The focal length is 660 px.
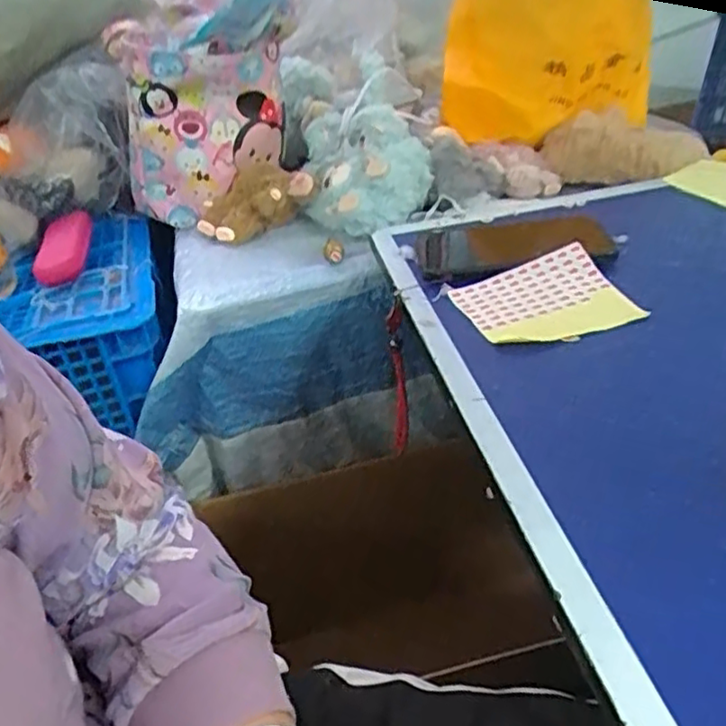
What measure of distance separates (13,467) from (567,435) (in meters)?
0.38

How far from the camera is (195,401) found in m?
0.69

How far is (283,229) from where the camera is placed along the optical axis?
73.3 centimetres

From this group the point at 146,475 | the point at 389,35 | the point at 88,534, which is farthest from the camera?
the point at 389,35

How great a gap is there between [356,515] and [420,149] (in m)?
0.53

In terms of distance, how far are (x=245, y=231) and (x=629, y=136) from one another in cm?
40.6

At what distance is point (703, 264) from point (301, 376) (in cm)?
38.5

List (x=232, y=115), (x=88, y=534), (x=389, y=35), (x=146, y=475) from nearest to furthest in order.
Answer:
(x=88, y=534)
(x=146, y=475)
(x=232, y=115)
(x=389, y=35)

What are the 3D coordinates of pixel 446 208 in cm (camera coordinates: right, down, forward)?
(9.0, -16.8, 72.0)

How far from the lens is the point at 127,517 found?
326mm

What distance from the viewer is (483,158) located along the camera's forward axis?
72.5 centimetres

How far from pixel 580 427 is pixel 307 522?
0.59 metres

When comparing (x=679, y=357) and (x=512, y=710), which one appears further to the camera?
(x=679, y=357)

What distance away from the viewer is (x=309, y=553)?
38.99 inches

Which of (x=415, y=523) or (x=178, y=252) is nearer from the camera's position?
(x=178, y=252)

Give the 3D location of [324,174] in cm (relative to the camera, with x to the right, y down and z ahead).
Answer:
(-4.2, -20.7, 72.7)

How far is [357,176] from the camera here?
2.317ft

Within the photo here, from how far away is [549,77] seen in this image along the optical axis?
659mm

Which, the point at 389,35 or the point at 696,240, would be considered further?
the point at 389,35

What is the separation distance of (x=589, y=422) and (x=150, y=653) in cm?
33.9

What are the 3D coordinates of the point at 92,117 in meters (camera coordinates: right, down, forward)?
(-0.313, -0.284, 0.766)

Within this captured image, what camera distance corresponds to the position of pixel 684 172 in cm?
70.2

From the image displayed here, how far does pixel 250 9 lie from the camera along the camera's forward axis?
669 mm
